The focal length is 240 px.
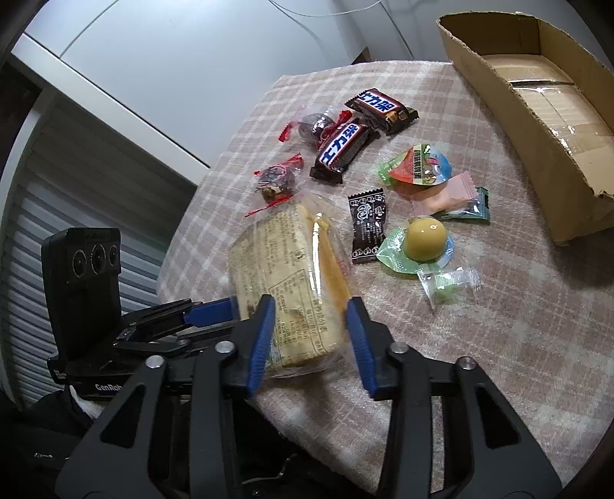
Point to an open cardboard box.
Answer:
(537, 127)

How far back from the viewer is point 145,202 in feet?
1.376

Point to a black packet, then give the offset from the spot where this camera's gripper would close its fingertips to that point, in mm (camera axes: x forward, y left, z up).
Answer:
(367, 227), offset (28, -38, 47)

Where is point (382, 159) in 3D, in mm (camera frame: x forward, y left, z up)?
(187, -63, 71)

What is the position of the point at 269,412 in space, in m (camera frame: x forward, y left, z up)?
(0.146, 0.030, -0.130)

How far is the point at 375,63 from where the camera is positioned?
248mm

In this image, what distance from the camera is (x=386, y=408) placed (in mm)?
110

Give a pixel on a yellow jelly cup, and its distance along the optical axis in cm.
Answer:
(424, 240), 12.6 cm

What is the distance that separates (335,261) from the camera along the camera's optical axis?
138 millimetres

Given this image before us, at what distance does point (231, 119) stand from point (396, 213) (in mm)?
369

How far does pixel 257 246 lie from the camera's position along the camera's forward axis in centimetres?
15.6

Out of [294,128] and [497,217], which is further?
[294,128]

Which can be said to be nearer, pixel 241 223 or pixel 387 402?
pixel 387 402

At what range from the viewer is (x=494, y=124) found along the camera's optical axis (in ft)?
0.444

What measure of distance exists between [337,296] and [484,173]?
0.137m

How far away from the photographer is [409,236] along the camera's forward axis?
0.440 ft

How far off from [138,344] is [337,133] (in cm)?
22.9

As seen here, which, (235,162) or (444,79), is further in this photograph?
(235,162)

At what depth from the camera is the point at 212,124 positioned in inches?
14.30

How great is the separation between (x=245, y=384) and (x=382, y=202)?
14.2 centimetres

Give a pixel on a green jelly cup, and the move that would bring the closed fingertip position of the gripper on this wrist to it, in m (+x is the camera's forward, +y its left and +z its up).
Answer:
[418,167], offset (0.015, -0.074, 0.088)
